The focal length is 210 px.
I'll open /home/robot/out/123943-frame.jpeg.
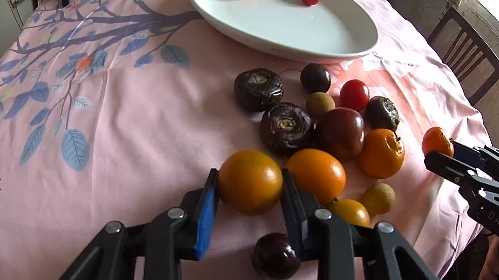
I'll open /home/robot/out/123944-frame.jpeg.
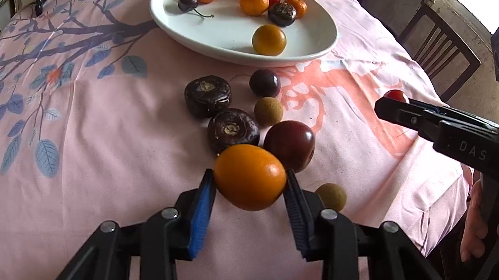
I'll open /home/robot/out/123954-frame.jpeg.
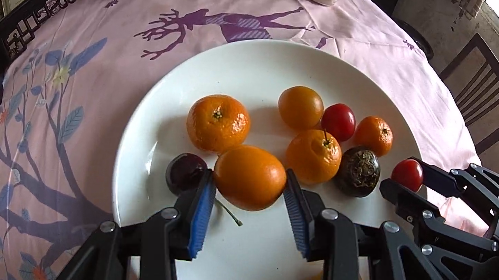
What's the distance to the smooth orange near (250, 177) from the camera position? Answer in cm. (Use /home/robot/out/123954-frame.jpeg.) The smooth orange near (250, 177) sits about 10.2 cm away.
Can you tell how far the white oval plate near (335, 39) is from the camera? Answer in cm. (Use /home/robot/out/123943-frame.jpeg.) That's 24.3 cm.
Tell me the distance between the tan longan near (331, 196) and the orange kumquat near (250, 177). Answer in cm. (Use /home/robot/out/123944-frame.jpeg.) Estimated: 7.5 cm.
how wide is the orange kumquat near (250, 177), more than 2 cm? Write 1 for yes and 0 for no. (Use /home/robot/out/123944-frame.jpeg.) 1
